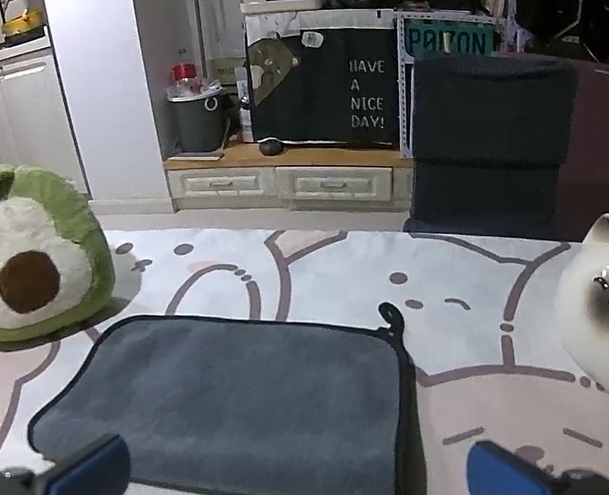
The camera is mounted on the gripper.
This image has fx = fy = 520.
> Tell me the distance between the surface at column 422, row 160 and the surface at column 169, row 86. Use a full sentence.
The surface at column 422, row 160 and the surface at column 169, row 86 are 1.464 metres apart.
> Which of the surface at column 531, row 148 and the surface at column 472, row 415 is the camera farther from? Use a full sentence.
Of the two, the surface at column 531, row 148 and the surface at column 472, row 415, the farther is the surface at column 531, row 148.
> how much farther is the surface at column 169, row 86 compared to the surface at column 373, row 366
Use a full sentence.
Measured from the camera, the surface at column 169, row 86 sits behind the surface at column 373, row 366 by 1.811 metres.
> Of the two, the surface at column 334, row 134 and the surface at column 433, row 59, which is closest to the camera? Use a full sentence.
Of the surface at column 334, row 134 and the surface at column 433, row 59, nearest the camera position is the surface at column 433, row 59.
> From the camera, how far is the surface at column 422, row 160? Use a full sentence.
The z-distance from the camera to the surface at column 422, row 160 is 1.191 metres.
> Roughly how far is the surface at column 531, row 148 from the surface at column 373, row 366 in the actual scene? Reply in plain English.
Straight-line distance, the surface at column 531, row 148 to the surface at column 373, row 366: 0.916 metres.
